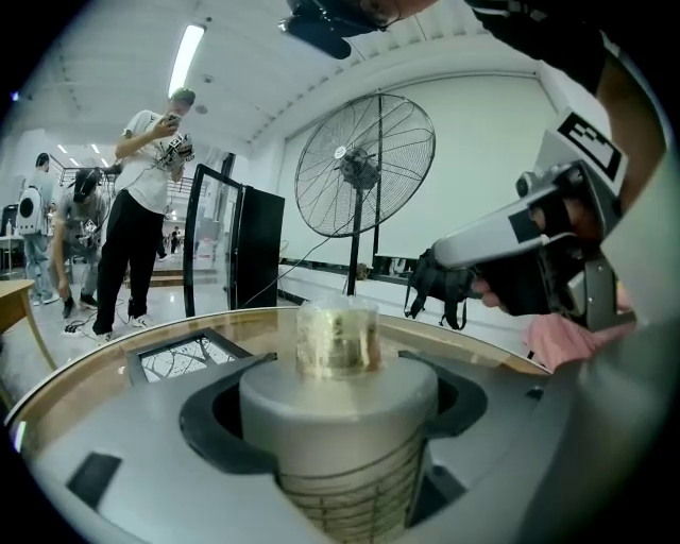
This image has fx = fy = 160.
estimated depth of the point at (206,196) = 74.5cm
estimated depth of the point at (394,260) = 142.9cm
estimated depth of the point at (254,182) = 258.7cm
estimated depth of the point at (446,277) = 91.5cm
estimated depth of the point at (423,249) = 125.0cm
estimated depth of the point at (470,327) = 85.0cm
